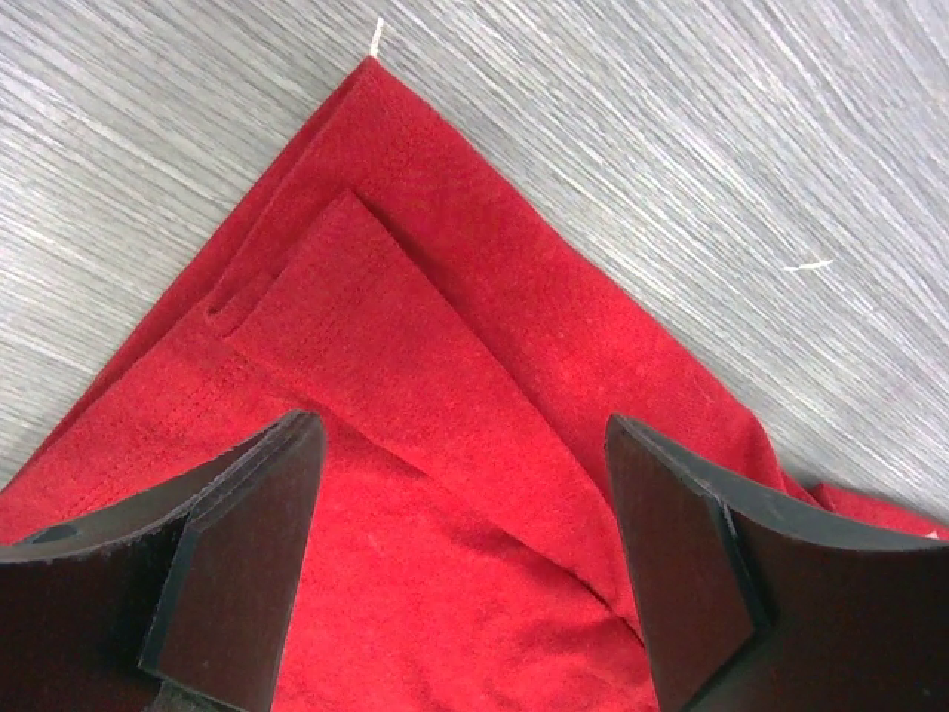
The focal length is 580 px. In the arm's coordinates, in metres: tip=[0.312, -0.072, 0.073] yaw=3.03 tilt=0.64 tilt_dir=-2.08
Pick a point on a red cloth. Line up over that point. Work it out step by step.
Red cloth: pixel (383, 289)
Spot straight below the gripper: (417, 365)
Offset right in the image ~ -0.011 m
Offset up in the image ~ 0.027 m
Image right, in the arm's axes = (cos(yaw), sin(yaw)) = (cos(3.03), sin(3.03)) = (-0.994, 0.111)
Image up, in the arm's axes = (-sin(yaw), cos(yaw)) = (-0.111, -0.994)
Move = offset right * image right + offset up * image up = -0.011 * (-0.994, 0.111) + 0.027 * (-0.111, -0.994) = (0.008, -0.028) m
New position = tip + move = (0.312, -0.072) + (0.008, -0.028) = (0.320, -0.100) m
Length of the move = sqrt(0.008**2 + (-0.028)**2) = 0.029 m
Lined up to begin with (within 0.02 m)? 0.029 >= 0.02, so no
